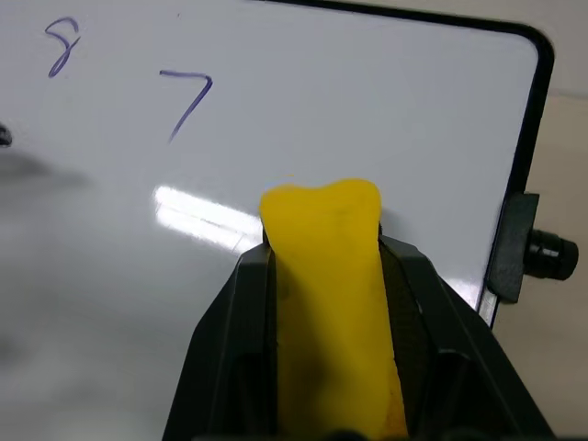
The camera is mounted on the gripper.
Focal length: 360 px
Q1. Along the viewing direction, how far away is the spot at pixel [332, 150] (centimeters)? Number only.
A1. 12.8

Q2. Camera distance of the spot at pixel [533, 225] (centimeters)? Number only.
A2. 11.1

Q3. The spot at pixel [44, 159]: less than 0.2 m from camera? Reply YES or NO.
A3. YES

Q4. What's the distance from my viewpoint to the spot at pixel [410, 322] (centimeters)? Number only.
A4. 7.2

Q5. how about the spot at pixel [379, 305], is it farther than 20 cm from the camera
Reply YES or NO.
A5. NO

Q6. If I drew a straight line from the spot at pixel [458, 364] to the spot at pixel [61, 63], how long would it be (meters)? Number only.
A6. 0.199

